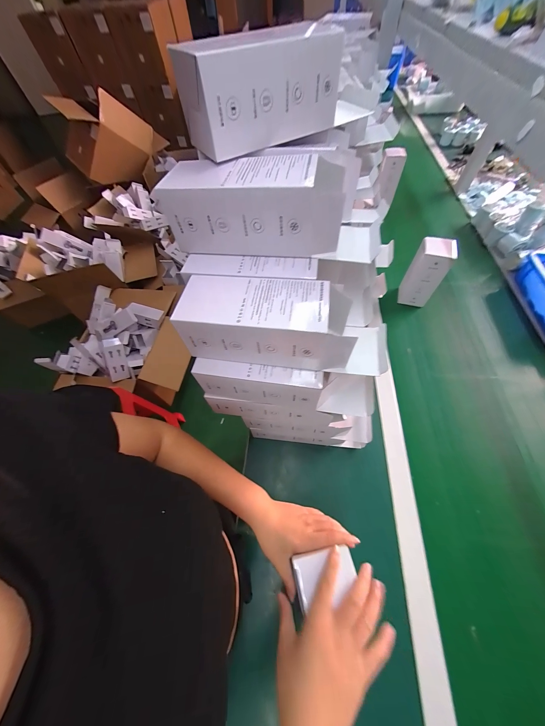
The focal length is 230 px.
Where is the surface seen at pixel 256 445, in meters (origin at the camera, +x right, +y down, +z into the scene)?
(-0.035, 0.181, 0.517)

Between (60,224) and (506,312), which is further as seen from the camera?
(60,224)

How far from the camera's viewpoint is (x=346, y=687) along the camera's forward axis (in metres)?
0.215

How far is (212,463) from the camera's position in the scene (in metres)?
0.352

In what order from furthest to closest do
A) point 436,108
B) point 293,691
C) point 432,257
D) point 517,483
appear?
point 436,108
point 432,257
point 517,483
point 293,691

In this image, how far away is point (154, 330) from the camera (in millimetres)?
1233

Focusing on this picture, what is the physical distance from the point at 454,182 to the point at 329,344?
1420 mm

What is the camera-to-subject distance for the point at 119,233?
4.933 feet

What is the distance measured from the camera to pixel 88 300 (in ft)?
4.150

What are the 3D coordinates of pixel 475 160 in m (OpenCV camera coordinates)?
(0.822, -0.822, 0.948)

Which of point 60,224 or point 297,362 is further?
point 60,224

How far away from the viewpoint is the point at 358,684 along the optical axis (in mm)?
221

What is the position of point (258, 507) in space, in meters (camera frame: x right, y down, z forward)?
(-0.020, 0.205, 0.333)

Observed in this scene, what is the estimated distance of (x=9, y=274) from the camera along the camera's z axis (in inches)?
57.22

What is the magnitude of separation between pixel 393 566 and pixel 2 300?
2.295 metres

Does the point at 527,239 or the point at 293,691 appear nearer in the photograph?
the point at 293,691

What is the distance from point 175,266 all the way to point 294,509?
138.9 cm

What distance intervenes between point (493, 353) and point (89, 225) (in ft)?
7.432

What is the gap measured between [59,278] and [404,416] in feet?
5.567

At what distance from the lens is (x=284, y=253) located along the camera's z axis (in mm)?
272

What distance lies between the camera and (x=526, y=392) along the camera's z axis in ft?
1.912

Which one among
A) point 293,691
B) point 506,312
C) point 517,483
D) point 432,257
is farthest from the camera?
point 506,312

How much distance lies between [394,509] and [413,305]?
1.808 ft
